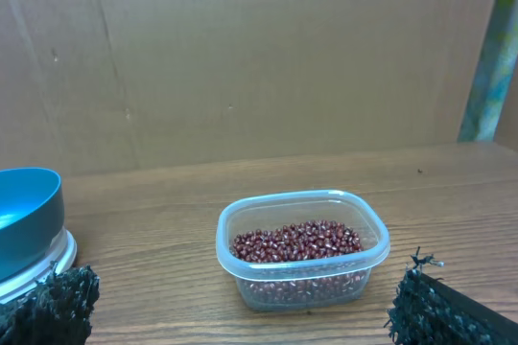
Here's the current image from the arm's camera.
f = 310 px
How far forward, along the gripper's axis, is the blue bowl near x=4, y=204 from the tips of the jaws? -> 0.264 meters
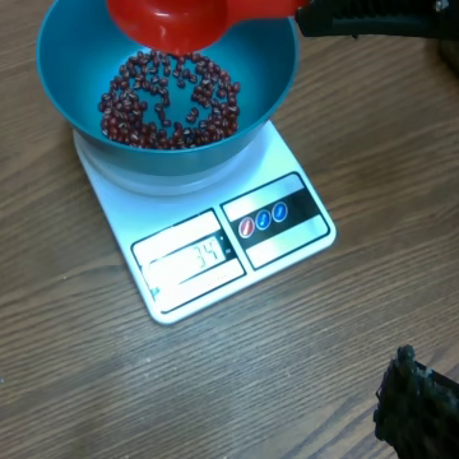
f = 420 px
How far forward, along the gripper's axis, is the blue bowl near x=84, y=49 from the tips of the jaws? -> 0.259 meters
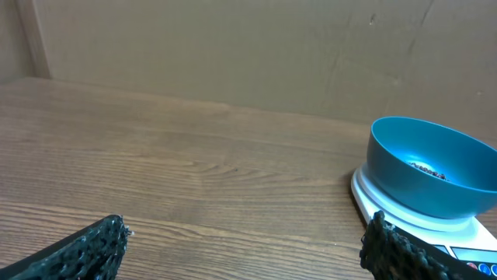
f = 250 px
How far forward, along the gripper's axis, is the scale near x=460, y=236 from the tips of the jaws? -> 0.148 meters
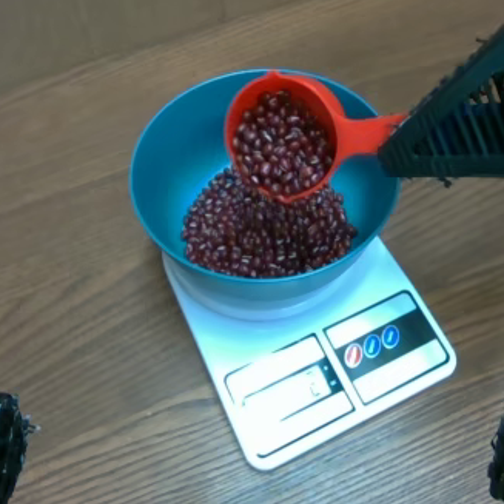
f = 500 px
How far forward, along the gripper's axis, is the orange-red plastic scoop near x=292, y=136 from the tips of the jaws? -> 0.186 meters
